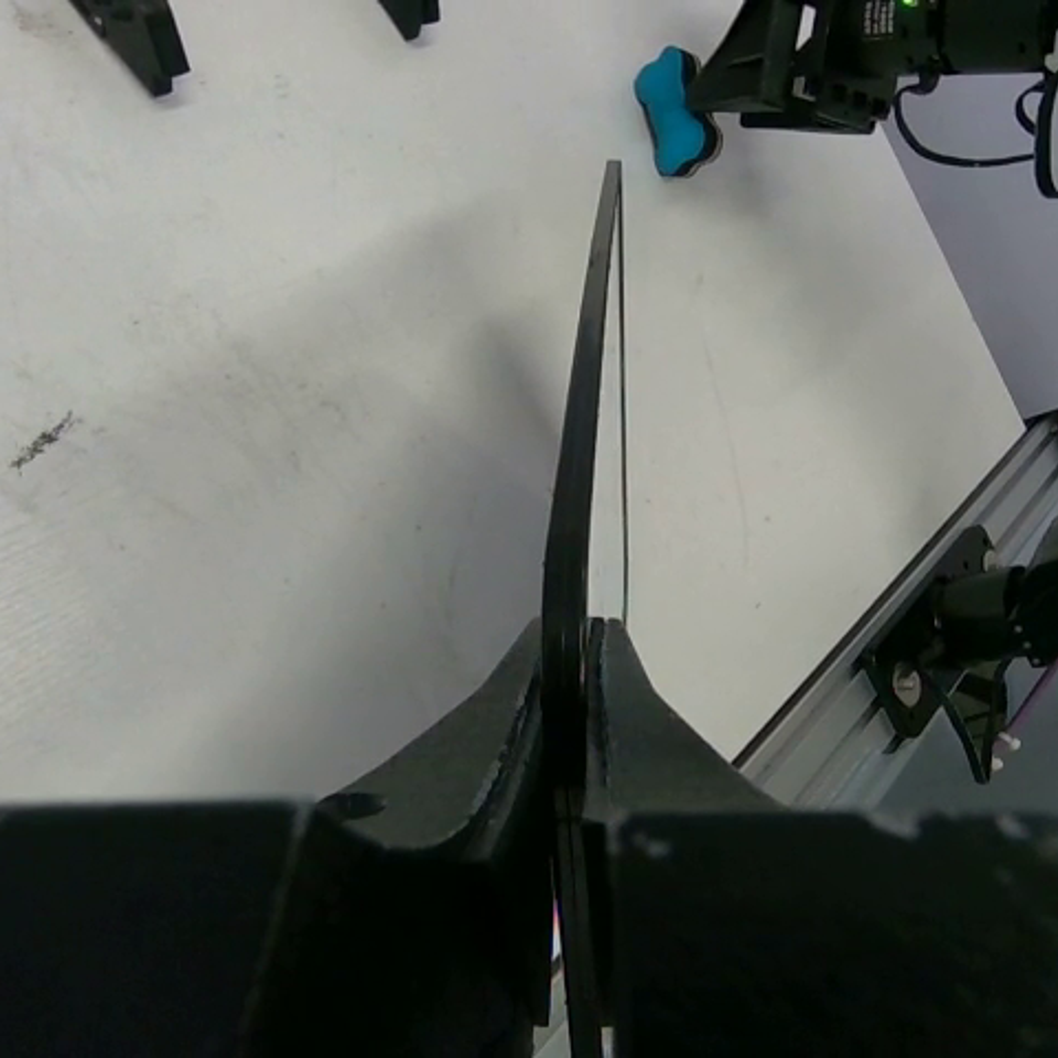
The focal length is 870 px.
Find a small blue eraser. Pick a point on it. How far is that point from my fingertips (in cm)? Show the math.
Where the fingertips would meet: at (581, 638), depth ≈ 14.9 cm
Small blue eraser: at (686, 137), depth ≈ 52.7 cm
Forward = object depth - fingertip depth = 52.7 - 14.9 = 37.8 cm
Right of the fingertips ≈ 5.2 cm
Down from the fingertips ≈ -26.2 cm
Total distance = sqrt(forward^2 + right^2 + down^2) = sqrt(37.8^2 + 5.2^2 + (-26.2)^2) = 46.3 cm
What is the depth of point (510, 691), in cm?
10.7
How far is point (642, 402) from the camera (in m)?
0.493
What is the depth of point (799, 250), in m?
0.620
